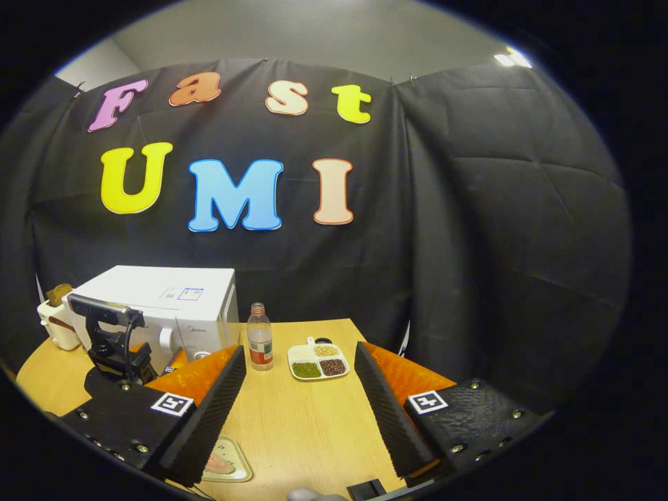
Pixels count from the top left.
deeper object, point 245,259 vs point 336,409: Point 245,259
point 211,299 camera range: 0.368 m
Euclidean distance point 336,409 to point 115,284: 0.597 m
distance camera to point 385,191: 0.899 m
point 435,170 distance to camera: 0.803 m
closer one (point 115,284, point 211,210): Point 115,284
